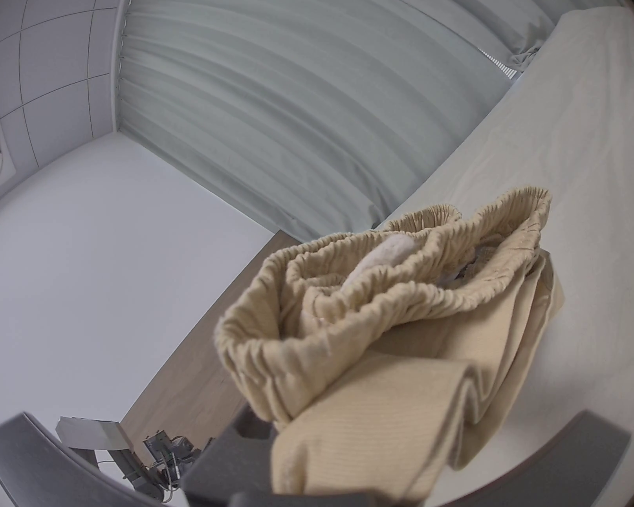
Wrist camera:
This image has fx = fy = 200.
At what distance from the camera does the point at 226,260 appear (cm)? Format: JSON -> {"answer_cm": 115.7}
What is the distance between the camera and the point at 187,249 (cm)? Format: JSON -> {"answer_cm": 108.1}
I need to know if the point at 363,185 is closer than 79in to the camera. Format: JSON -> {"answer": true}
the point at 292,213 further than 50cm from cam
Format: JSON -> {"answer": true}
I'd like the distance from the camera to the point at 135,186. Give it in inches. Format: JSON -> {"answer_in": 44.3}
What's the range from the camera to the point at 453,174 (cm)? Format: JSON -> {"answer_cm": 64.9}
